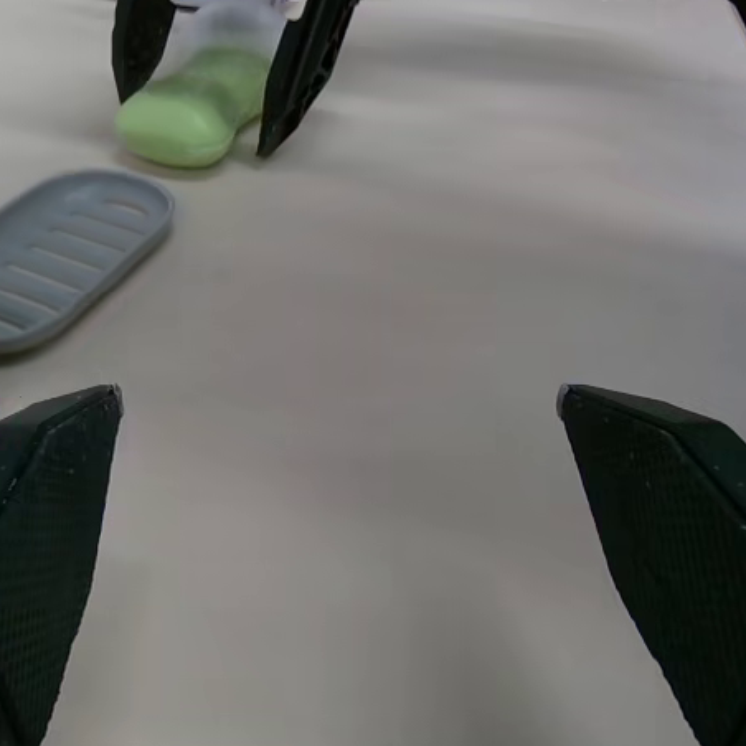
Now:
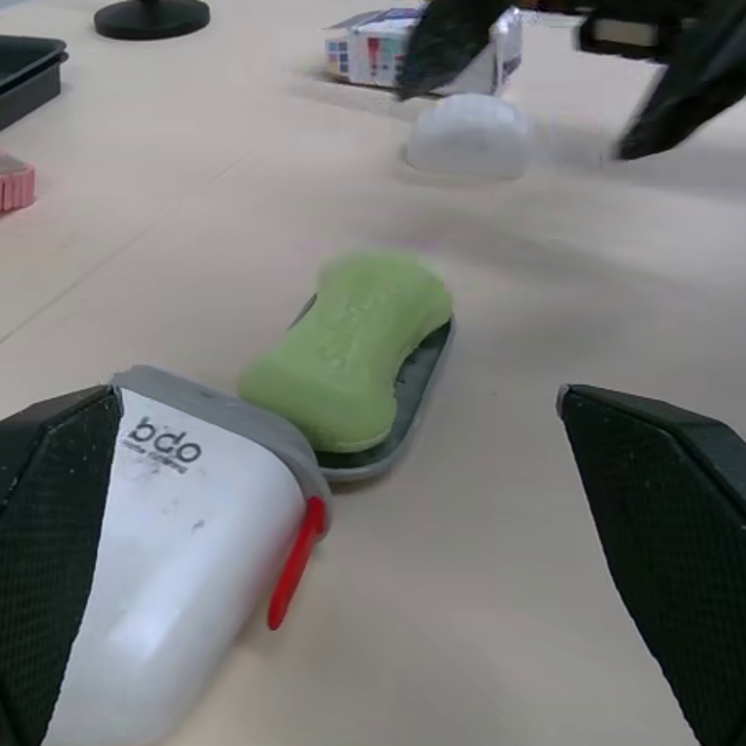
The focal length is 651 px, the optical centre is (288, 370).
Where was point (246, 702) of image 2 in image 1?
out of view
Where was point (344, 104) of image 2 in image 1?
hidden
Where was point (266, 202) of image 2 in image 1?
[14, 109]
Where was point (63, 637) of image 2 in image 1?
on the gripper
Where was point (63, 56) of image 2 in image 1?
out of view
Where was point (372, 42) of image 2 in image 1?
out of view
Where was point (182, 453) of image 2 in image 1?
out of view
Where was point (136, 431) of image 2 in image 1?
out of view
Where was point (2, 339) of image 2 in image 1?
out of view
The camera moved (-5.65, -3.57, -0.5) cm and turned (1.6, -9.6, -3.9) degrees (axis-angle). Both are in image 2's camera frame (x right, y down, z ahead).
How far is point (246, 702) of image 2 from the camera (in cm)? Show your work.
Match in image 1: out of view, so can't triangulate
Depth by eye ≈ 15.1 cm
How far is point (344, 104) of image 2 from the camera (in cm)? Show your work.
Match in image 1: hidden, so can't triangulate
Depth by eye ≈ 41.4 cm
